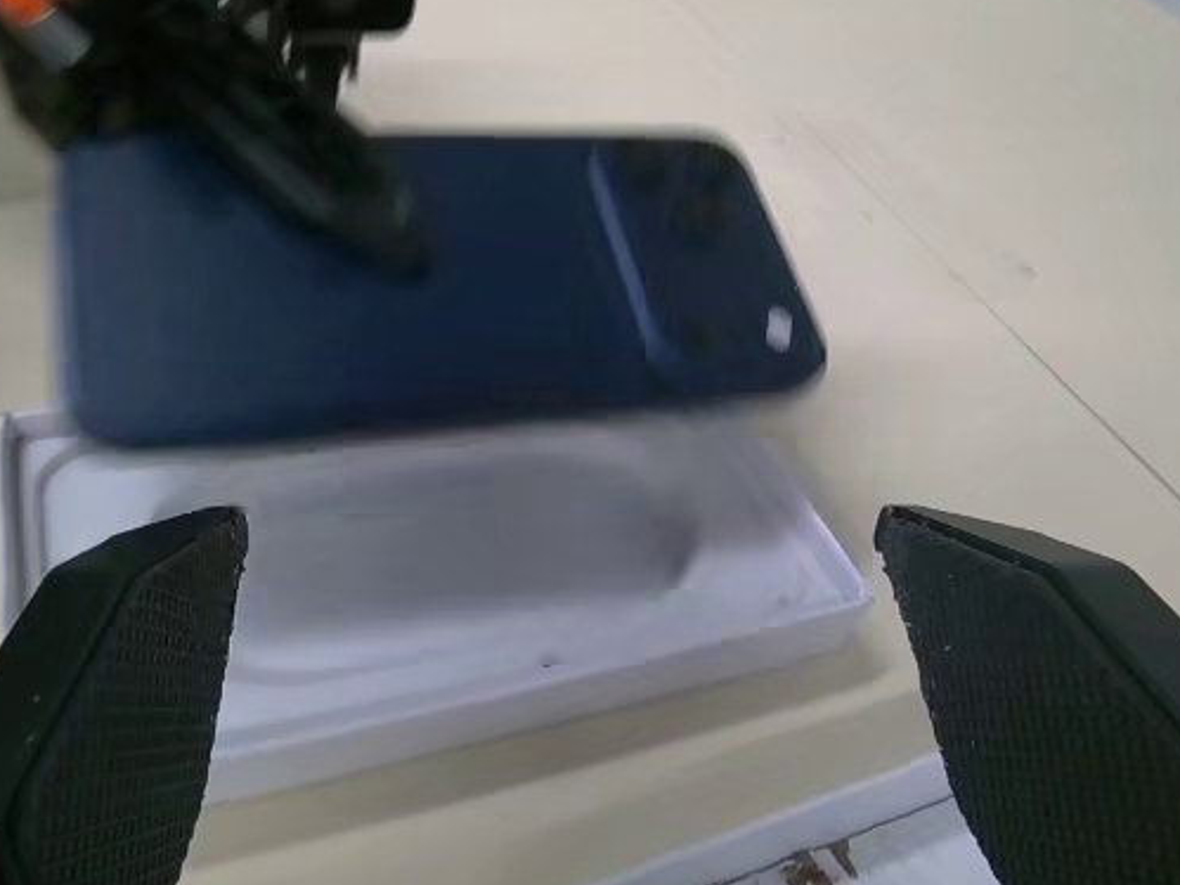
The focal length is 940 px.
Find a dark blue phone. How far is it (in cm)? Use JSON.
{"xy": [606, 275], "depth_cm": 20.0}
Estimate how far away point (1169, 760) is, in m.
0.060
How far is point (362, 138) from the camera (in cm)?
18.7
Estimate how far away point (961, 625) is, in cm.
8.6
